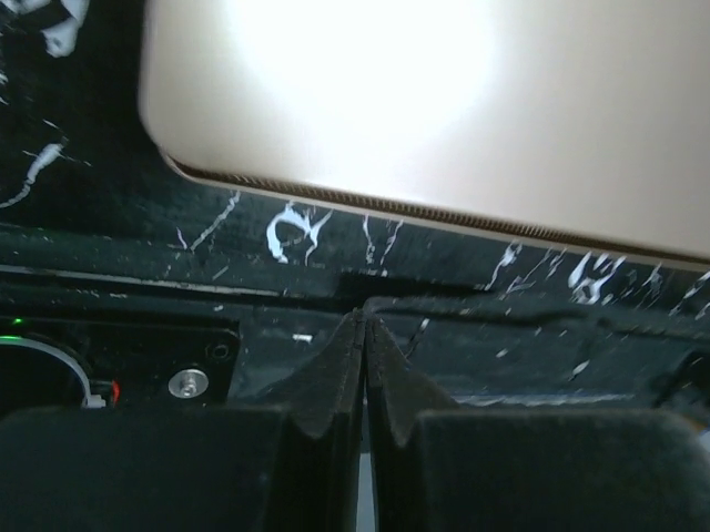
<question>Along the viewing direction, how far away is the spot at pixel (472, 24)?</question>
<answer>The spot at pixel (472, 24) lies at roughly 17.3 centimeters from the camera.</answer>
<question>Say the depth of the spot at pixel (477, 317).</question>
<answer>The camera is separated from the spot at pixel (477, 317) by 31.3 centimeters.</answer>
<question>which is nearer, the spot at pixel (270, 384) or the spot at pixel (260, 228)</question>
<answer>Out of the spot at pixel (270, 384) and the spot at pixel (260, 228), closest to the camera is the spot at pixel (260, 228).</answer>
